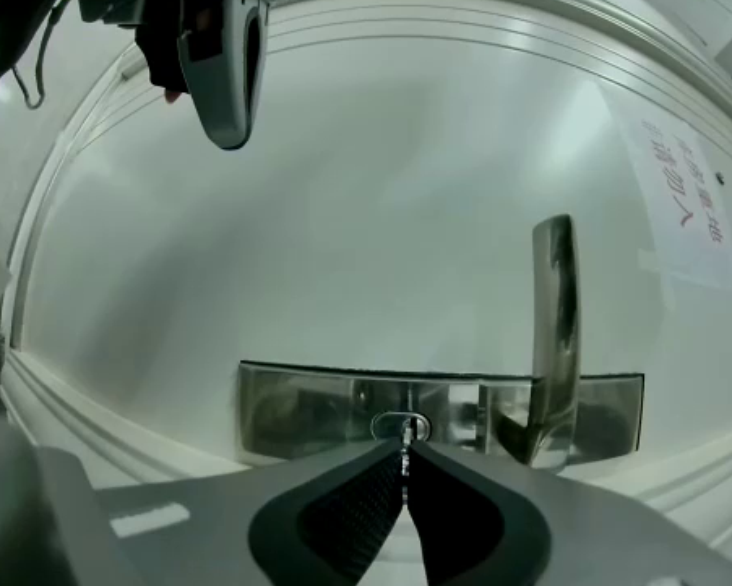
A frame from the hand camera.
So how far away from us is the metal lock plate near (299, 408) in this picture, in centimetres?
17.3 centimetres.

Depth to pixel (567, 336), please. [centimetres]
9.1 centimetres.

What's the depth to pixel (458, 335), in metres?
0.169 metres.

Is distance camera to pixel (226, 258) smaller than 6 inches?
No.

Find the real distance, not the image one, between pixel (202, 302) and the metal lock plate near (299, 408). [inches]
5.3 inches.

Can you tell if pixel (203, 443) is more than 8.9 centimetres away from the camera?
Yes.

